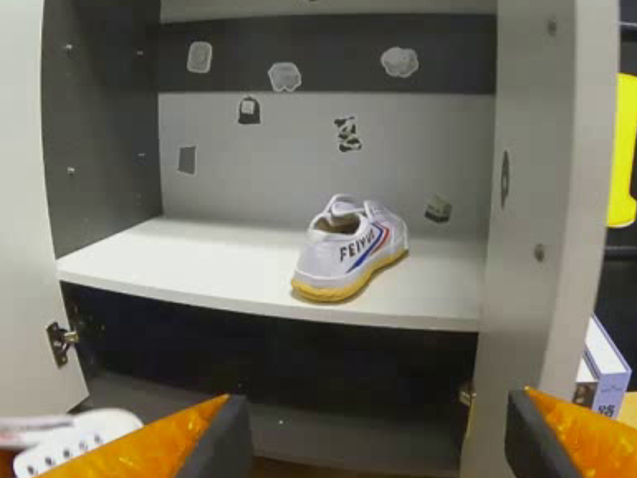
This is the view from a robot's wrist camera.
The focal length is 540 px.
Input: At what distance from the camera does the spot at pixel <124, 215> appear? Answer in a sentence.
Output: Along the camera's viewing axis, the spot at pixel <124, 215> is 71.3 cm out.
Input: is the spot at pixel <239, 4> further away than 40 cm from cam
Yes or no?
Output: yes
Input: For my depth test, please say which of the spot at pixel <73, 98> and the spot at pixel <573, 167> is the farther object. Answer in a sentence.
Output: From the camera's viewpoint, the farther of the spot at pixel <73, 98> and the spot at pixel <573, 167> is the spot at pixel <73, 98>.
Input: Find the depth of the spot at pixel <95, 321>. Answer in a sentence.
Output: Relative to the camera, the spot at pixel <95, 321> sits at a depth of 63.6 cm.
Input: Is the spot at pixel <460, 427> out past 20 cm from the camera? Yes or no?
Output: yes
